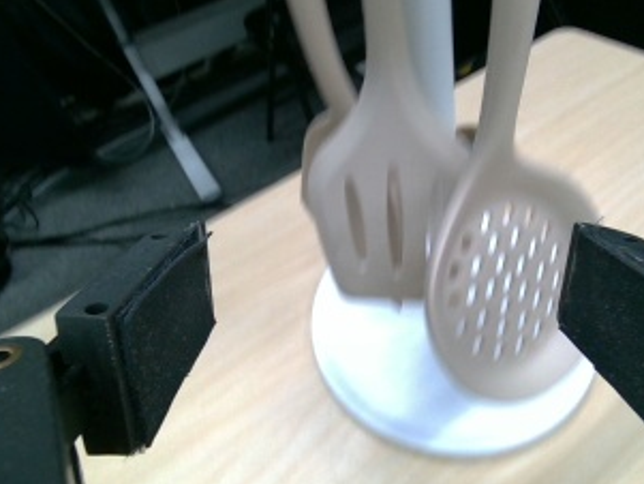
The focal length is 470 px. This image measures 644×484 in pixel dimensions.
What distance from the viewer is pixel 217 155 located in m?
1.664

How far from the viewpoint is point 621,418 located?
0.277 m

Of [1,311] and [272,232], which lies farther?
[1,311]

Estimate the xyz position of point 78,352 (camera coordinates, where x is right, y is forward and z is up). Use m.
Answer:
(-0.036, 0.072, -0.017)

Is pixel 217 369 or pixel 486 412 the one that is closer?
pixel 486 412

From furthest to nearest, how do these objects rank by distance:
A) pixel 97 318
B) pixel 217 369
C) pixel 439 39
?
pixel 217 369
pixel 439 39
pixel 97 318

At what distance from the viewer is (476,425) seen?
287mm

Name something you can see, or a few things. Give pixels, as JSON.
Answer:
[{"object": "slotted spatula", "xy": [373, 206]}]

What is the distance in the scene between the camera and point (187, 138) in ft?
5.559

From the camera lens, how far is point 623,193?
15.38 inches

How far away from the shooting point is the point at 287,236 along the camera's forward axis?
0.442 m

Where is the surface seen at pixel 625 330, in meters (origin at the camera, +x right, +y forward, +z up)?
(0.056, 0.082, -0.017)

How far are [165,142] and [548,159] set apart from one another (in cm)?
158.9

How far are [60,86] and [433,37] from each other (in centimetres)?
209.4

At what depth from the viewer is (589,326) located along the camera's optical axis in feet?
0.305

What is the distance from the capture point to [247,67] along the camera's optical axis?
2.040 meters

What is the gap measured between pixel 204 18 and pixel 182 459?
153.4 centimetres

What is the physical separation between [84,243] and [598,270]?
63.76 inches
